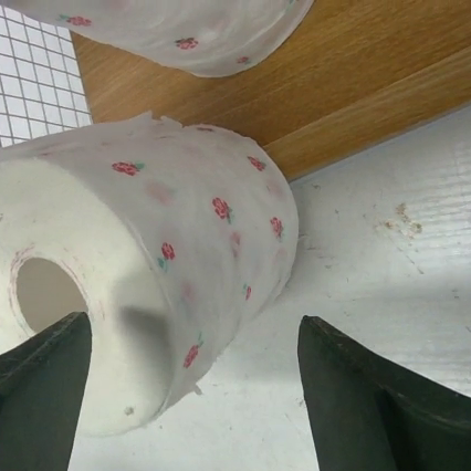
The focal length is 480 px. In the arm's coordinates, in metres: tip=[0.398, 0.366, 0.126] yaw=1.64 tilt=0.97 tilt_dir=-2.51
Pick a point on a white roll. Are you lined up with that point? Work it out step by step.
White roll: at (179, 244)
Going straight down, the gripper lands at: (335, 283)
Gap right in the picture ≈ -0.011 m
Gap up in the picture ≈ 0.024 m
Picture right, in the arm's axes = (cos(yaw), sin(yaw)) = (cos(1.64), sin(1.64)) = (-0.069, 0.998)
Picture up, in the arm's axes = (-sin(yaw), cos(yaw)) = (-0.998, -0.069)
Move = gap right · picture right + gap up · picture up = -0.011 · (-0.069, 0.998) + 0.024 · (-0.998, -0.069) = (-0.023, -0.013) m
Target = tip + move = (0.398, 0.366) + (-0.023, -0.013) = (0.375, 0.353) m
Distance to move = √((-0.023)² + (-0.013)²) = 0.026 m
Lined up (within 0.02 m)? 0.026 ≥ 0.02, so no
